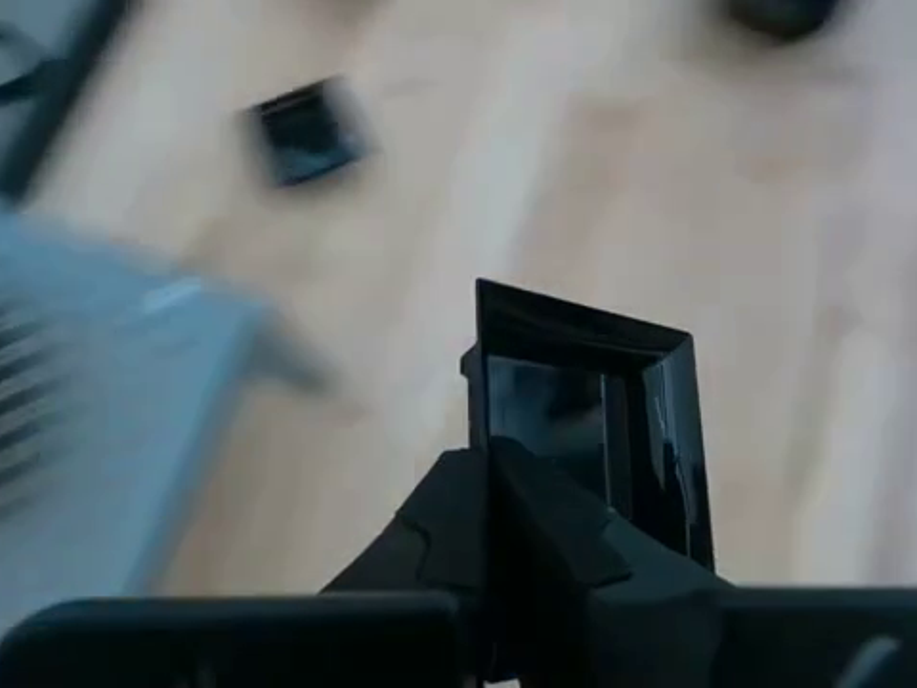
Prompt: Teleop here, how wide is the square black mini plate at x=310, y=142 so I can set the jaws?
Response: 5.6 cm.

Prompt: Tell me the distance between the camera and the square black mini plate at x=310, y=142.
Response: 39.1 cm.

